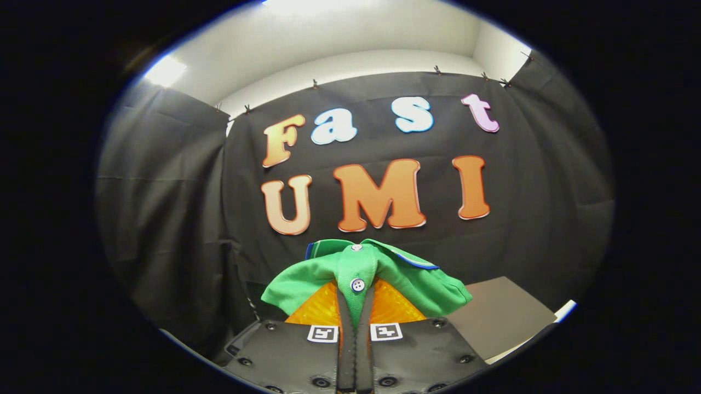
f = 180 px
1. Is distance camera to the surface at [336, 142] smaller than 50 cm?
no
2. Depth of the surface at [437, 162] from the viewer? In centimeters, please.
72.6 cm
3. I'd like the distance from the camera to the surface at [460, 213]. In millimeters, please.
692 mm
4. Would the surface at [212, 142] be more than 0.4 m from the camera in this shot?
yes
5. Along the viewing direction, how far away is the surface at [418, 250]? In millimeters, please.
719 mm
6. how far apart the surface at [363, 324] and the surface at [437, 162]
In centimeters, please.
79.7 cm
